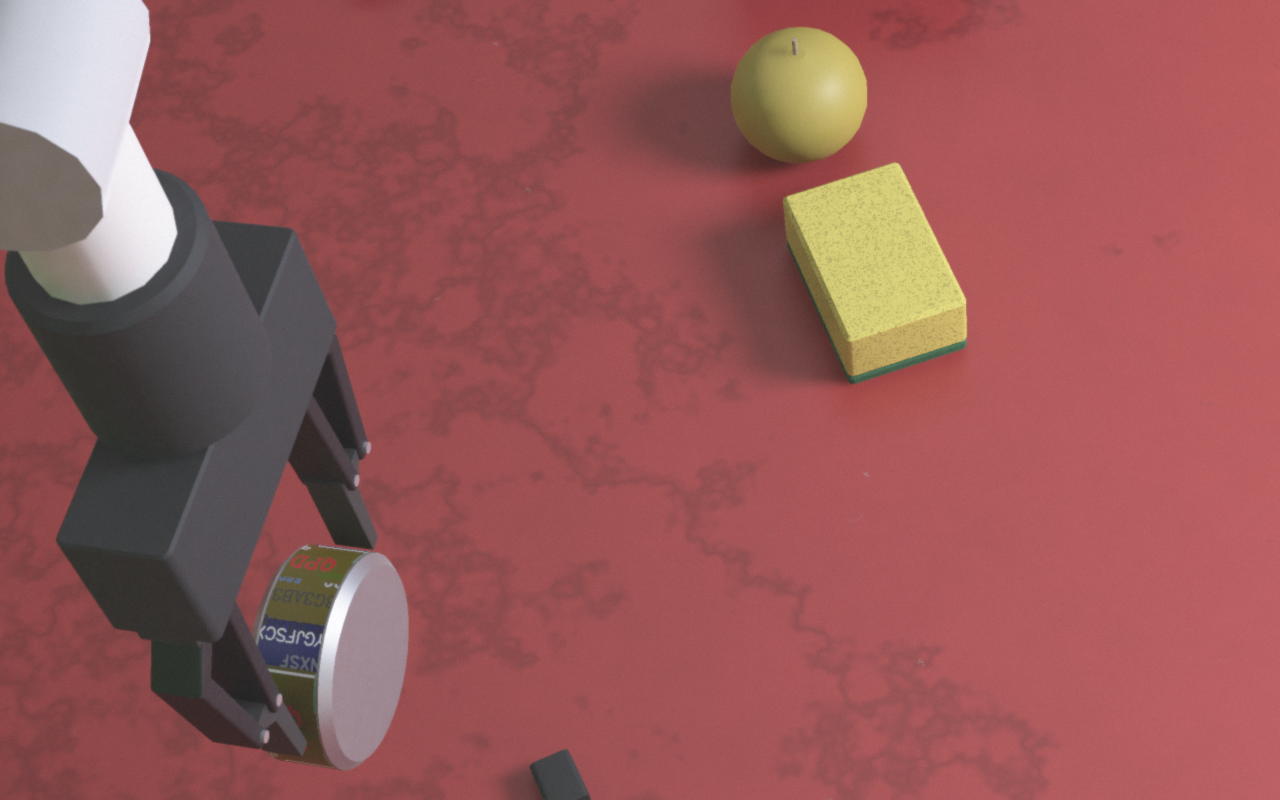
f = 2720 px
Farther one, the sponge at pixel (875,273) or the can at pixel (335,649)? sponge
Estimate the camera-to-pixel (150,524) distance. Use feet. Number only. 2.9
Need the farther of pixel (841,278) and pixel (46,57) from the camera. pixel (841,278)
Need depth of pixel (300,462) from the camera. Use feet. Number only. 3.4
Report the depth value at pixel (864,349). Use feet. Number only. 4.1
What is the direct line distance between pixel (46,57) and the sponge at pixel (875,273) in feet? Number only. 1.9
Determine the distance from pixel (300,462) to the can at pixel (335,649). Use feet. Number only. 0.2
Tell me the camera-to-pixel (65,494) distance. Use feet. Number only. 4.2
